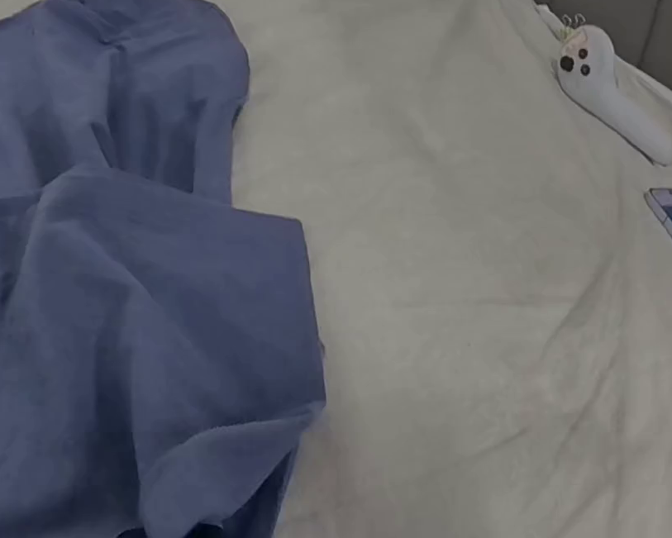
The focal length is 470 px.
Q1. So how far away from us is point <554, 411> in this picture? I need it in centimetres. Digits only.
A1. 17.3

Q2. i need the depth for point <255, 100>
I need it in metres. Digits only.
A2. 0.280

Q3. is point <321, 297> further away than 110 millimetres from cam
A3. Yes.

